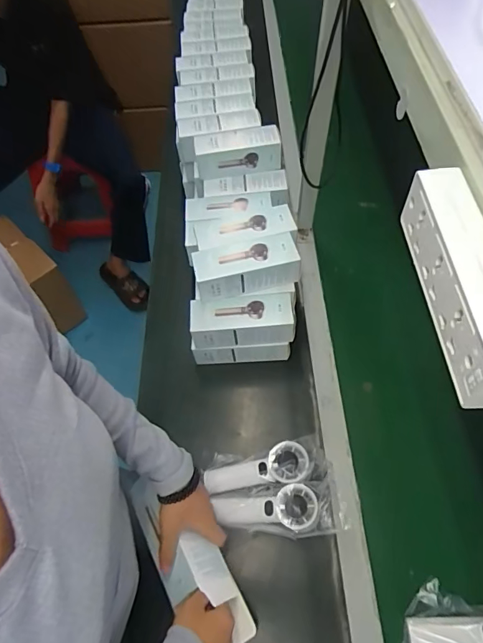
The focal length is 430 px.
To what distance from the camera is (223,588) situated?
0.528m

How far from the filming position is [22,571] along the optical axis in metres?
0.235

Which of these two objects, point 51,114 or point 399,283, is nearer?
point 399,283

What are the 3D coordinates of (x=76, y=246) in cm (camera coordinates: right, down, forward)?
(-72.2, -32.9, 188.2)

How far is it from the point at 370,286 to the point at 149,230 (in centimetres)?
95.9

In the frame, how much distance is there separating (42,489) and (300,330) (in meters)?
0.578

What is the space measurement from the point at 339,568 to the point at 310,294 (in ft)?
1.562

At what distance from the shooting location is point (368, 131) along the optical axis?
0.864m

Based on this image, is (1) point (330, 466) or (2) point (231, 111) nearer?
(1) point (330, 466)

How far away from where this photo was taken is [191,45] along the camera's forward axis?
1.048 metres

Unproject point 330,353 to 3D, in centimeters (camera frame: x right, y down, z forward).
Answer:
(16.1, 5.8, 77.4)

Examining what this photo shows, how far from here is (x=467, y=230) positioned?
0.276 meters

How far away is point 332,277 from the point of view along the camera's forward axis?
0.911 meters

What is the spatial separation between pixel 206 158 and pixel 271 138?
0.434 feet

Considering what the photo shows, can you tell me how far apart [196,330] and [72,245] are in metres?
1.425

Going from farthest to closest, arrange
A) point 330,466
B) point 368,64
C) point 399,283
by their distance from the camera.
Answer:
point 399,283, point 368,64, point 330,466

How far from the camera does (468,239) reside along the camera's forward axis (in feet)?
0.893

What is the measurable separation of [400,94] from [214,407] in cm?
52.7

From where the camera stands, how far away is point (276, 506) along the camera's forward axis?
594 millimetres

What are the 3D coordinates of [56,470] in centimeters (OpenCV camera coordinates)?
(-12.1, 9.7, 28.0)

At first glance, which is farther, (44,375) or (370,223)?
(370,223)

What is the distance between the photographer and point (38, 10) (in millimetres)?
1187

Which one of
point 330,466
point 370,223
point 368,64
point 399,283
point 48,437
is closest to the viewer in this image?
point 48,437
